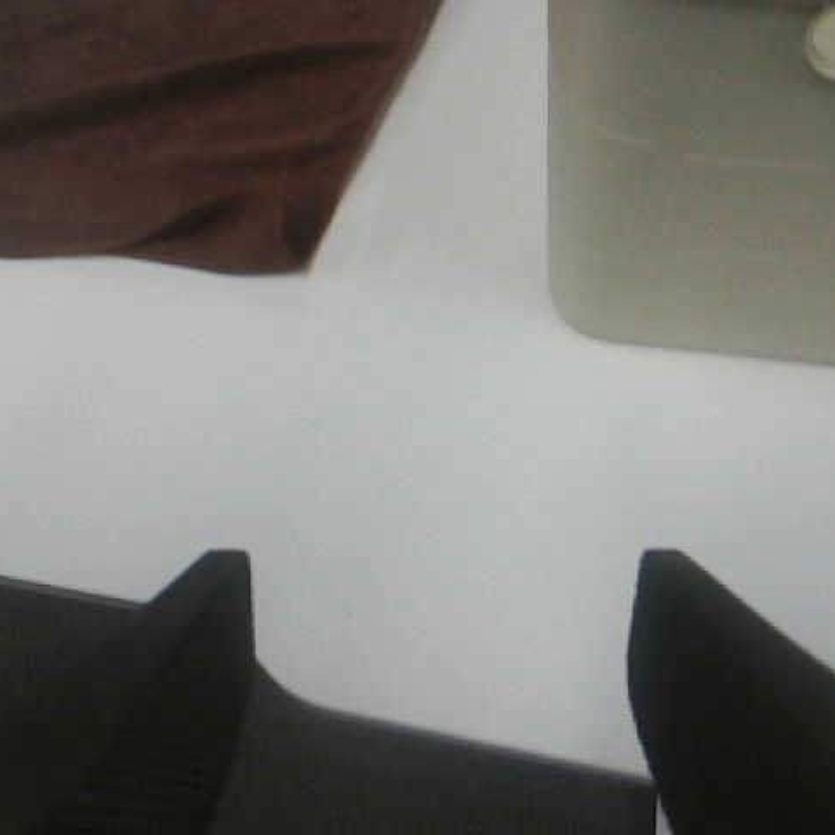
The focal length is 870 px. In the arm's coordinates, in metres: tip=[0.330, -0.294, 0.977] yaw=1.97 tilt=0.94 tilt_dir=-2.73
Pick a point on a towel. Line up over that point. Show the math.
Towel: at (145, 122)
Where the gripper would land: (432, 822)
Offset right in the image ≈ -0.158 m
Offset up in the image ≈ 0.342 m
Image right, in the arm's axes = (cos(yaw), sin(yaw)) = (cos(1.97), sin(1.97)) = (-0.389, 0.921)
Image up, in the arm's axes = (-sin(yaw), cos(yaw)) = (-0.921, -0.389)
Move = offset right * image right + offset up * image up = -0.158 * (-0.389, 0.921) + 0.342 * (-0.921, -0.389) = (-0.254, -0.279) m
Goal = tip + move = (0.330, -0.294) + (-0.254, -0.279) = (0.076, -0.573) m
Length of the move = sqrt((-0.254)^2 + (-0.279)^2) = 0.377 m
Already lined up (within 0.02 m)? 0.377 >= 0.02, so no
